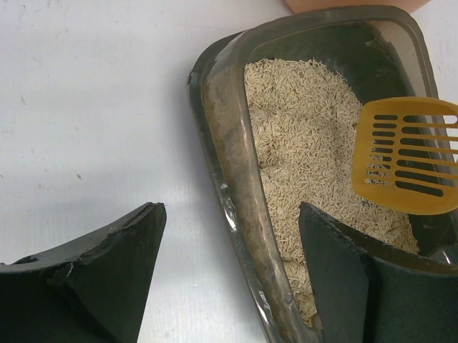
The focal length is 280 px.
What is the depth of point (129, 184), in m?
0.286
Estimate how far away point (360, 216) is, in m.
0.349
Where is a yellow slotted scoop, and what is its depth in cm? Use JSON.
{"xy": [404, 166], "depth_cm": 26.6}
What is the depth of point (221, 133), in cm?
23.9
